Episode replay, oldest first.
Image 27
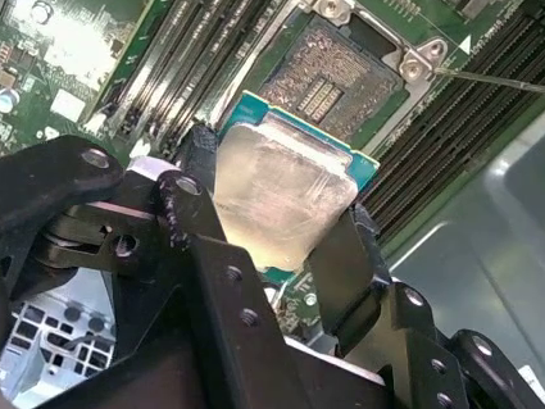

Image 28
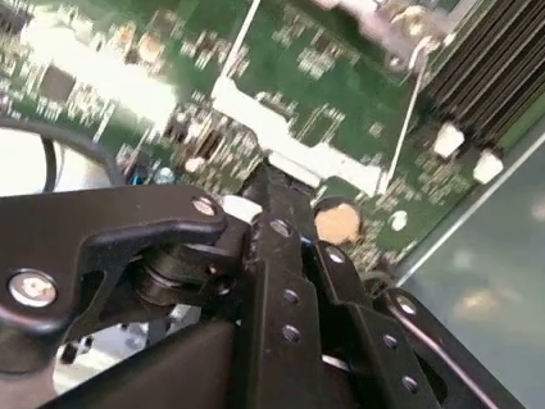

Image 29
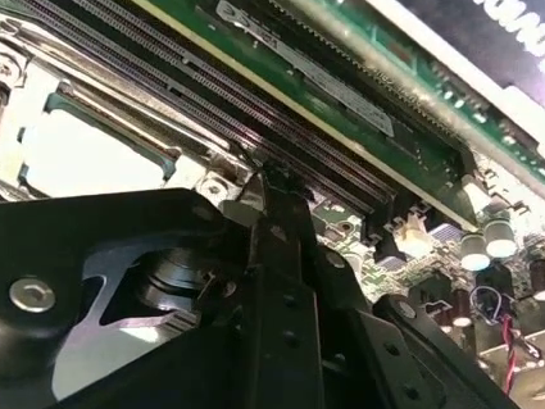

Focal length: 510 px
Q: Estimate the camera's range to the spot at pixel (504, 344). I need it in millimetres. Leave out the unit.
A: 178
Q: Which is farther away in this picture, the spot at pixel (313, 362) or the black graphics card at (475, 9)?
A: spot at pixel (313, 362)
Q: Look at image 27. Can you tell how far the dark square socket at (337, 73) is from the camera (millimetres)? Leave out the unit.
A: 229
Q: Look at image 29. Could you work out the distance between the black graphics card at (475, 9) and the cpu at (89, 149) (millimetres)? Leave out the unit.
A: 132
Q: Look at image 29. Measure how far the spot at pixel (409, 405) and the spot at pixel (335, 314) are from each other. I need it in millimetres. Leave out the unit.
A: 28
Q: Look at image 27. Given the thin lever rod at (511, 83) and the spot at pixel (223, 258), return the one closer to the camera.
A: spot at pixel (223, 258)
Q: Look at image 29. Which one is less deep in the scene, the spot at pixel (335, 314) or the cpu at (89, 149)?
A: spot at pixel (335, 314)
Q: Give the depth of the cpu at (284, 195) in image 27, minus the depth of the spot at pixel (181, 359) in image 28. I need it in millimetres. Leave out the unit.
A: 73
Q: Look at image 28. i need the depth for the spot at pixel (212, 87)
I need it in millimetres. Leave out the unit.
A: 189
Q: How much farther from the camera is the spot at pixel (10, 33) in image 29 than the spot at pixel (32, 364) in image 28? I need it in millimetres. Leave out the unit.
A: 68
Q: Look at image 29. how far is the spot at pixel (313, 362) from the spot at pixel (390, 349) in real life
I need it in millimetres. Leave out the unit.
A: 20
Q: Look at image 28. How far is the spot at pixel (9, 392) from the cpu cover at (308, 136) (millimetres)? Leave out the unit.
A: 155
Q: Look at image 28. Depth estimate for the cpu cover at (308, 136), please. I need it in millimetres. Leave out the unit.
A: 201
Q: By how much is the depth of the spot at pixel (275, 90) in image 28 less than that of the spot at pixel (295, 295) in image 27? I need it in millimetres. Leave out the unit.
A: 112
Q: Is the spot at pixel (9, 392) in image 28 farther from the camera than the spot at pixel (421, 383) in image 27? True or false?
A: false
